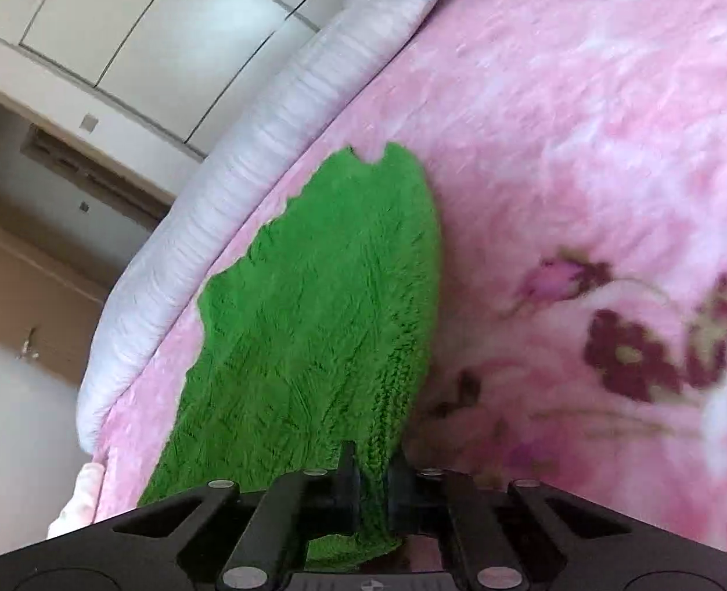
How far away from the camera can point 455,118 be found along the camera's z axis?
0.370 meters

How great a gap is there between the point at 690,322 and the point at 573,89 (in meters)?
0.204

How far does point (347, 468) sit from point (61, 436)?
2081 millimetres

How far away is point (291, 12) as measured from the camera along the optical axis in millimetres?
1605

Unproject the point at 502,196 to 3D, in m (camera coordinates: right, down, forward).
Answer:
(0.084, -0.062, 0.250)

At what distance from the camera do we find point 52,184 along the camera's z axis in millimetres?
2532

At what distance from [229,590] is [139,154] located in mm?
2210

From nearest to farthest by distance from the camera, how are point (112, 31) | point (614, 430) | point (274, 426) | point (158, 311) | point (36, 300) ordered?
point (614, 430) < point (274, 426) < point (158, 311) < point (112, 31) < point (36, 300)

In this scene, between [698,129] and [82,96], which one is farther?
[82,96]

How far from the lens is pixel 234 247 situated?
29.65 inches

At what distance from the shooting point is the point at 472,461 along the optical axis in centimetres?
16.5

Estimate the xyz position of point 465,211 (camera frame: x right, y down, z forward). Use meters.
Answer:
(0.066, -0.055, 0.272)

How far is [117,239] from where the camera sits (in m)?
2.619

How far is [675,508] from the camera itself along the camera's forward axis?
0.306 ft

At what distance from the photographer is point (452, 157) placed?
33.3cm

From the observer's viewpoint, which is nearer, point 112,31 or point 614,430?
point 614,430

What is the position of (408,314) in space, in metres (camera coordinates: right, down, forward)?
(0.021, 0.009, 0.200)

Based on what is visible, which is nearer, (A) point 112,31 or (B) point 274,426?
(B) point 274,426

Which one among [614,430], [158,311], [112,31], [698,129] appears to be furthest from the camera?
[112,31]

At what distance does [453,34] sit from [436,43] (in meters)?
0.037

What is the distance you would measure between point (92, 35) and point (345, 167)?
2.008 m

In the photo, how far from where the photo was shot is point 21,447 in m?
1.358

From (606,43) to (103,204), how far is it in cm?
322.9
